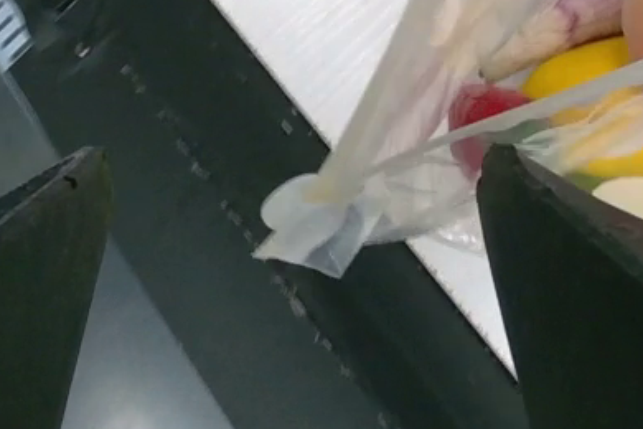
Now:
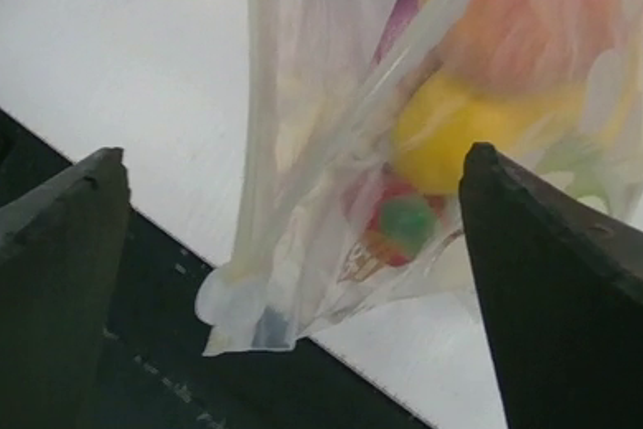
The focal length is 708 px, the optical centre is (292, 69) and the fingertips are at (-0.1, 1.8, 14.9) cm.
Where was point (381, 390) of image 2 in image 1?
[464, 314]
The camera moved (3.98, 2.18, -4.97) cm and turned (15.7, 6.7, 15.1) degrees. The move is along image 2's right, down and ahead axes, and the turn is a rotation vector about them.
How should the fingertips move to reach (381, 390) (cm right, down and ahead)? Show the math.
Same point in image 1: (464, 314)
Lens distortion: small
Without the rotation = (464, 314) rotated by (-15.7, -6.7, -15.1) degrees = (487, 495)
Shift in x = 487 - 381 = 106 px
Pixels from centre = 487 - 292 = 195 px
Depth = (focal length * move right - pixels from centre * move ahead) / shift = (708 * 3.98 - 195 * (-4.97)) / 106 = (2817.84 - (-969.15)) / 106 = 3786.99 / 106 = 35.7 cm
Right of the camera ≈ 4.6 cm
Down from the camera ≈ 16.4 cm
From the fingertips = (right, down, depth) - fingertips = (4.6, 16.4, 35.7) - (-0.1, 1.8, 14.9) = (4.7, 14.6, 20.8) cm
Is that point where the fingertips would close? no
